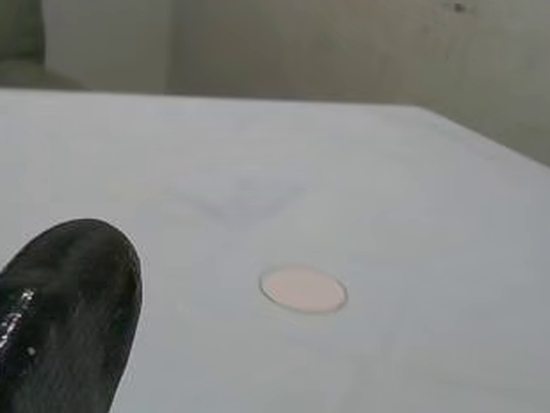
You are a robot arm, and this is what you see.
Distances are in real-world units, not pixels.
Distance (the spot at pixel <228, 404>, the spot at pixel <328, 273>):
14 cm
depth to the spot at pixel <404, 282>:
42 cm
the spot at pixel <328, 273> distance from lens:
42 cm
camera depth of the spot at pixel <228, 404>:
29 cm
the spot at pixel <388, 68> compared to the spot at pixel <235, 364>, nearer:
the spot at pixel <235, 364>
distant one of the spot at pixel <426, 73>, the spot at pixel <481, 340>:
the spot at pixel <426, 73>
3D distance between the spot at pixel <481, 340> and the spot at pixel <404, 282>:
6 cm
